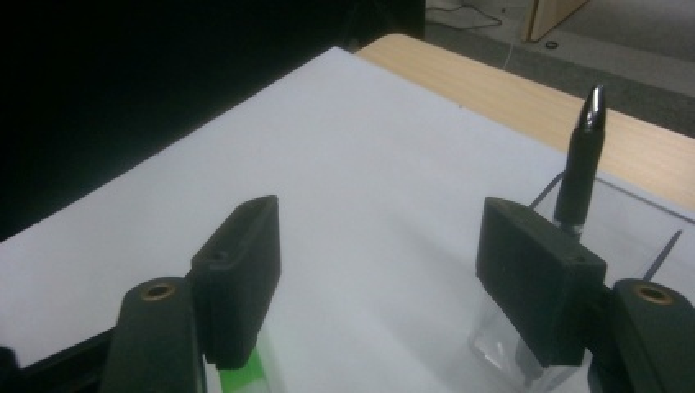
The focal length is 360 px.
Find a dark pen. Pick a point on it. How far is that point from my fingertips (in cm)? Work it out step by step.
Where the fingertips would meet: pixel (375, 217), depth ≈ 11.2 cm
Dark pen: pixel (579, 167), depth ≈ 13.7 cm
Forward = object depth - fingertip depth = 13.7 - 11.2 = 2.5 cm
Right of the fingertips ≈ 8.1 cm
Down from the fingertips ≈ -1.8 cm
Distance = √(forward² + right² + down²) = √(2.5² + 8.1² + (-1.8)²) = 8.7 cm
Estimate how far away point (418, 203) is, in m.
0.282
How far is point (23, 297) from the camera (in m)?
0.289
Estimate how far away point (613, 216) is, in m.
0.147
